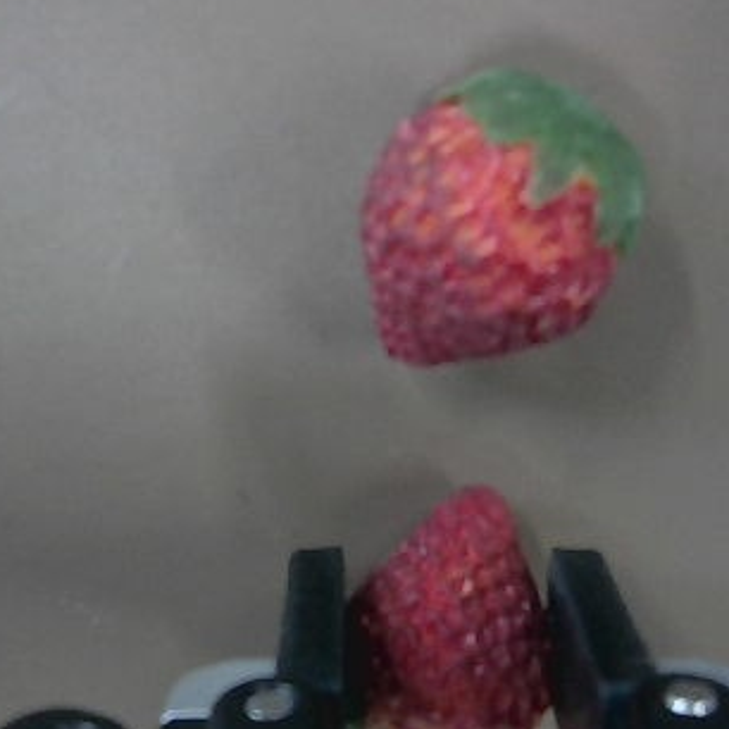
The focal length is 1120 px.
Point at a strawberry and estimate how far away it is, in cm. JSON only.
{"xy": [501, 213], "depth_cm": 12.0}
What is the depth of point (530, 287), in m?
0.122
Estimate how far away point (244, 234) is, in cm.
14.9
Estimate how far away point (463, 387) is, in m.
0.155
